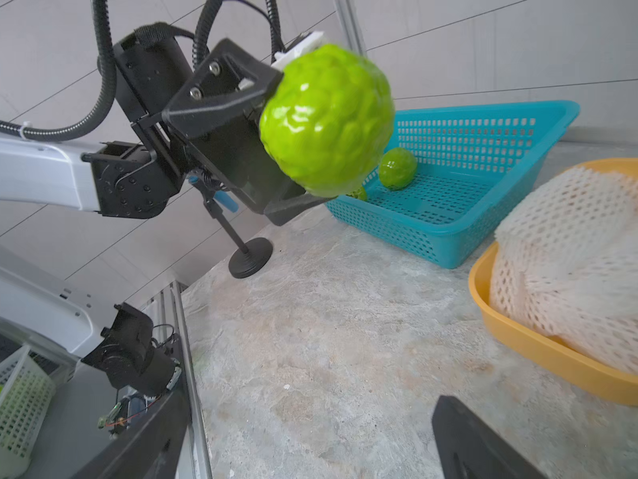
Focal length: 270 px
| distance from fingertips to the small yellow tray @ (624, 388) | 259 mm |
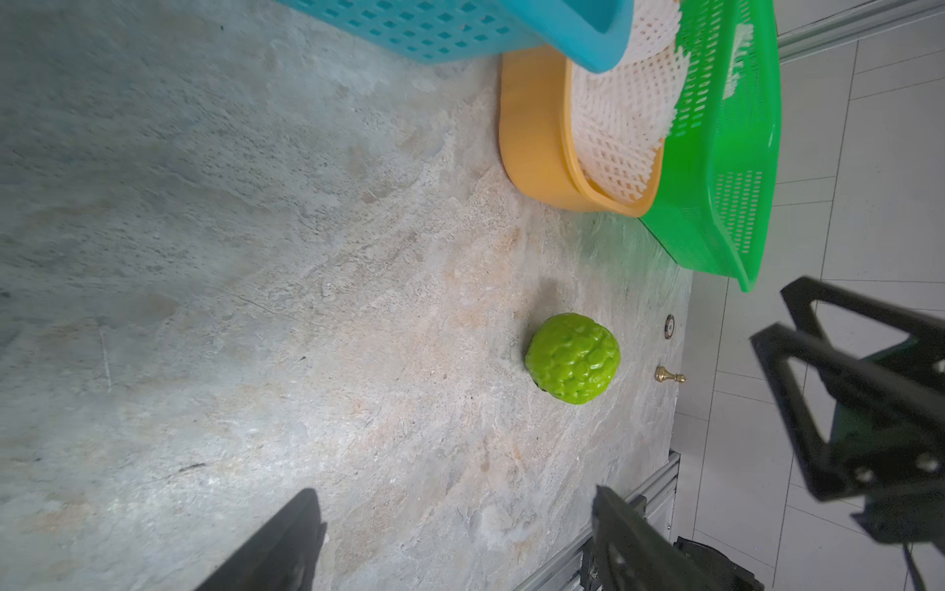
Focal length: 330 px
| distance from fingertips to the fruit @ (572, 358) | 183 mm |
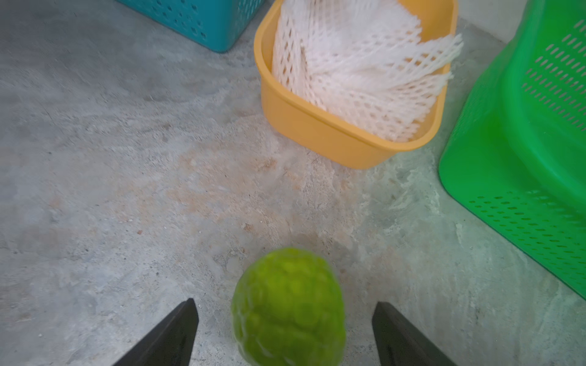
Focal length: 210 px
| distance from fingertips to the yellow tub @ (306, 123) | 133 mm |
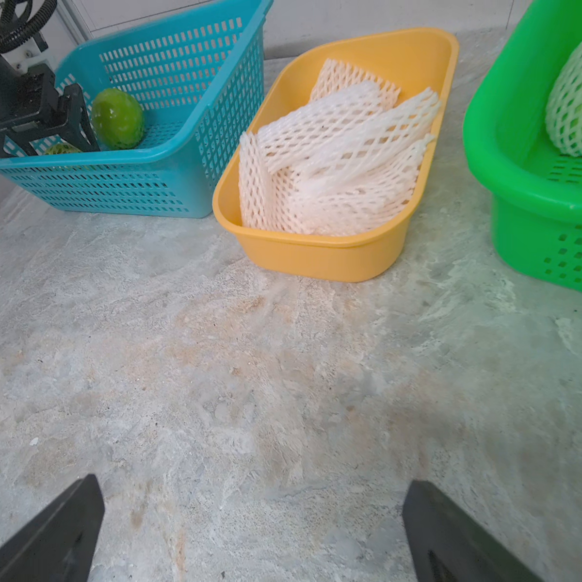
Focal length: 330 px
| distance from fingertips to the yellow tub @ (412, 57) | 392 mm |
